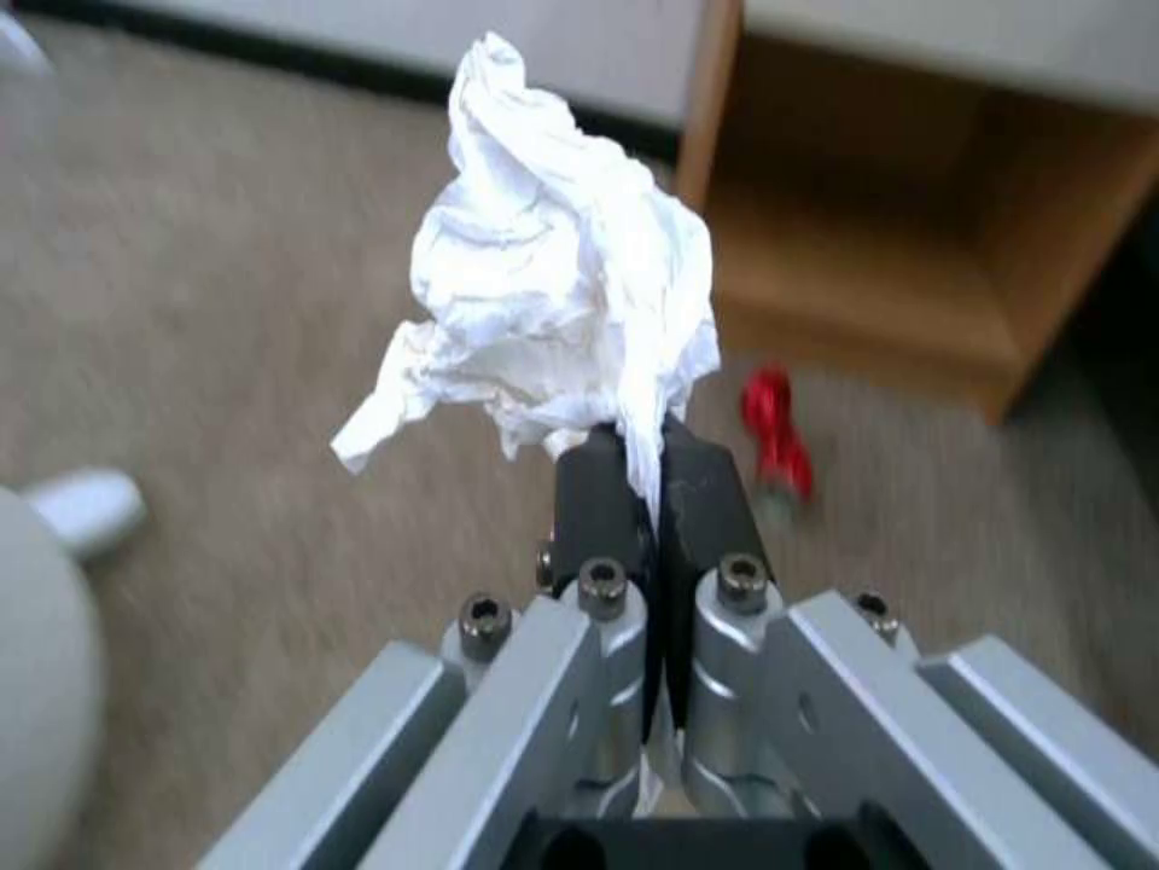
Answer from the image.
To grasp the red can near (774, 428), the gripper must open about five centimetres.
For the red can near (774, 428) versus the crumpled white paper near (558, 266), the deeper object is the red can.
